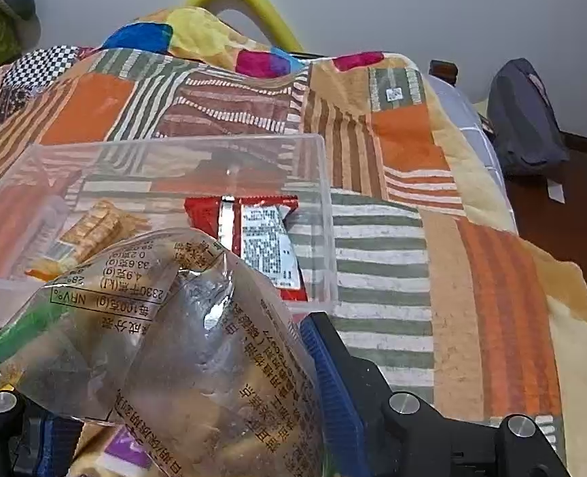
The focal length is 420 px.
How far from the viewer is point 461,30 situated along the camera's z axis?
1382 mm

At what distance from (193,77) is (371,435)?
654 mm

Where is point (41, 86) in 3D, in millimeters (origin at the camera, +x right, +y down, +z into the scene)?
(-638, -399, 895)

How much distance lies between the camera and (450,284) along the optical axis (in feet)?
0.957

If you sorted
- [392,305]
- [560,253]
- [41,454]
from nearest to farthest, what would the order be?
[41,454] → [392,305] → [560,253]

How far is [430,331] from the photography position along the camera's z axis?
267mm

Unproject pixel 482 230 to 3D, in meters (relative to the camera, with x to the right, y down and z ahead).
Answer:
(0.165, -0.005, 0.338)

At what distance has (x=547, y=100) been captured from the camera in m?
1.351

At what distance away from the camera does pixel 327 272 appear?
211 mm

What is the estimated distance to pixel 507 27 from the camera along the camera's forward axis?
133.9 centimetres

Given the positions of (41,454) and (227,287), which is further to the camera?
(227,287)

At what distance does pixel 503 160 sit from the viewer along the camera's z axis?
1384 mm

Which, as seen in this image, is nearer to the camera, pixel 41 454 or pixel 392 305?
pixel 41 454

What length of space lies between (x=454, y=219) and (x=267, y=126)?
1.073 ft

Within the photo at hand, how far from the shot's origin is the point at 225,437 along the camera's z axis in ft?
0.263

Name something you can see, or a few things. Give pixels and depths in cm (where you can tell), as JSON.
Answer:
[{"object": "biscuit pack", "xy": [88, 232], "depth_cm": 29.5}, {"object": "clear snack bag", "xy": [205, 366]}, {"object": "clear plastic box", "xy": [143, 146]}, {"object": "red packet", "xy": [253, 237], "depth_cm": 29.1}]

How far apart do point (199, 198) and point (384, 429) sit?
0.297 meters

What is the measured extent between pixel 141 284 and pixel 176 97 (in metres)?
0.571
